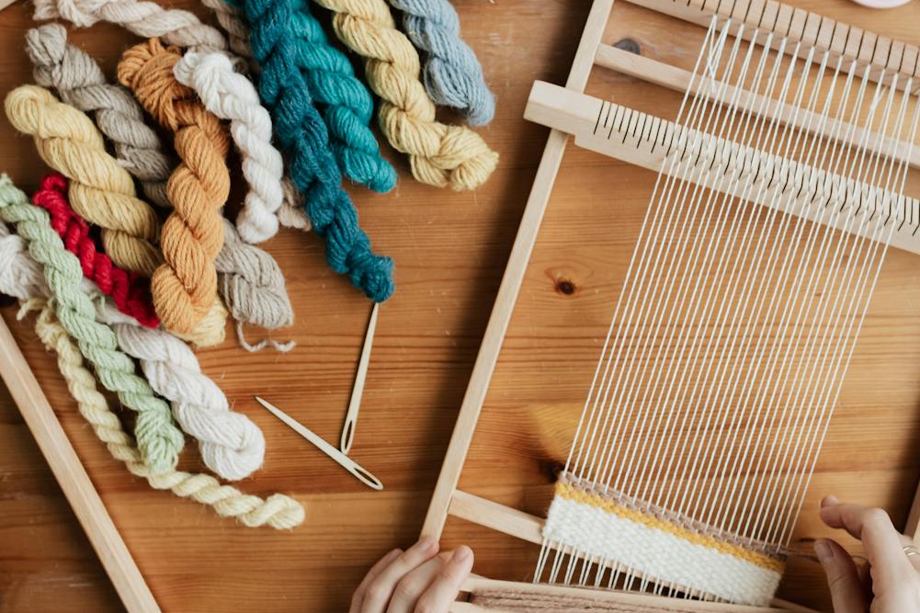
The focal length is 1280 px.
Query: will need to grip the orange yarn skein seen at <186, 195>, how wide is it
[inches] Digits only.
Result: 1.3
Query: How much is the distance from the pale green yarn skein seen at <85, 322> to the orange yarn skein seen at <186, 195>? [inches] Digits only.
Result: 3.6
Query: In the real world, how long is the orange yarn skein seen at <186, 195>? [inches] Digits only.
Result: 6.1
